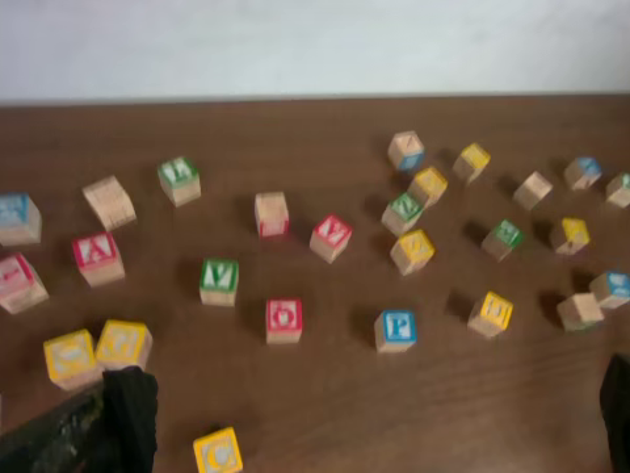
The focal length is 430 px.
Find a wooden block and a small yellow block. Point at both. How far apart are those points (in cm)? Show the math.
Wooden block: at (13, 284), depth ≈ 34.4 cm
Small yellow block: at (209, 452), depth ≈ 31.7 cm
Gap across the image ≈ 20.9 cm
Depth gap = 34.4 - 31.7 = 2.7 cm
Total distance = √(gap across the image² + depth gap²) = √(20.9² + 2.7²) = 21.1 cm
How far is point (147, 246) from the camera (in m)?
0.42
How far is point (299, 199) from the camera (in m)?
0.49
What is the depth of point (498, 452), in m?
0.40
